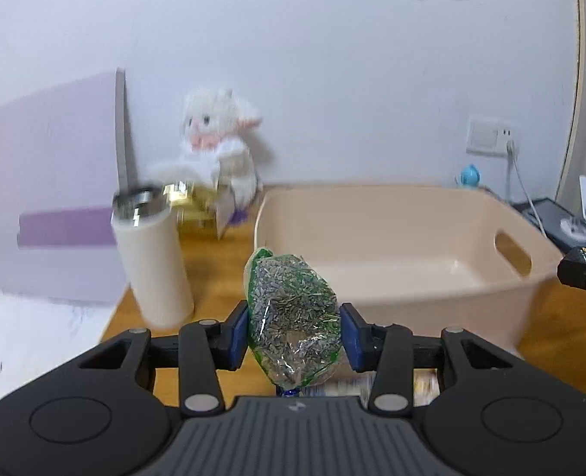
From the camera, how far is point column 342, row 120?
61.6 cm
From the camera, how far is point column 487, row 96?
58.5 cm
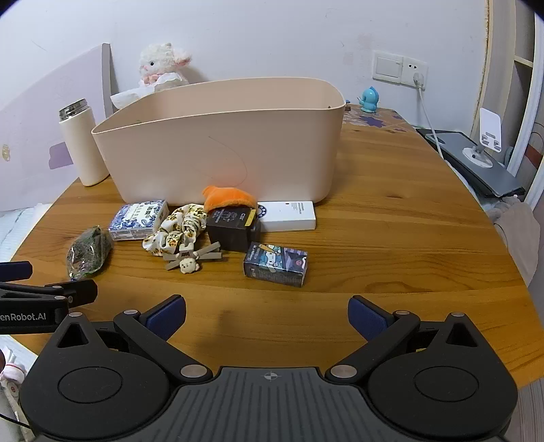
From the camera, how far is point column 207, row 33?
48.4 cm
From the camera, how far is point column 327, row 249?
23.1 cm
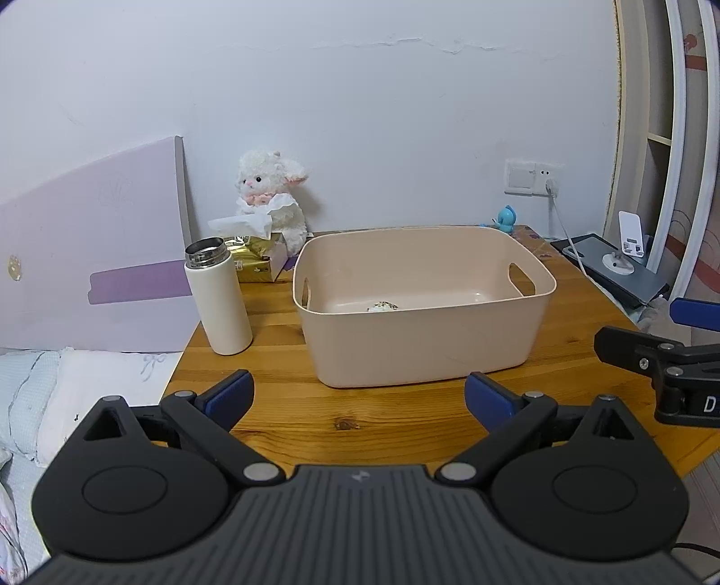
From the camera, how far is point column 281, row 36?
53.2 cm
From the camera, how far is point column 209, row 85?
56.9 cm
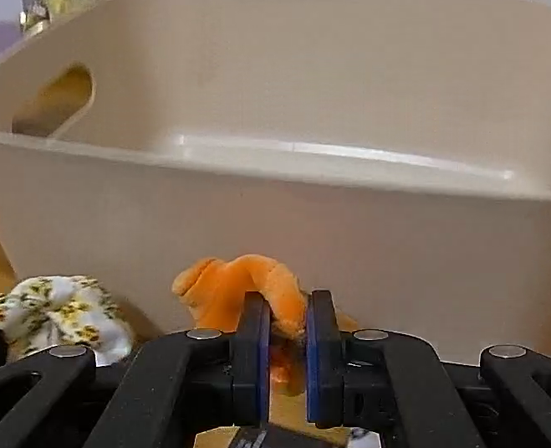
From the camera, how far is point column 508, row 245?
17.6 cm
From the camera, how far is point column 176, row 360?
8.9 cm
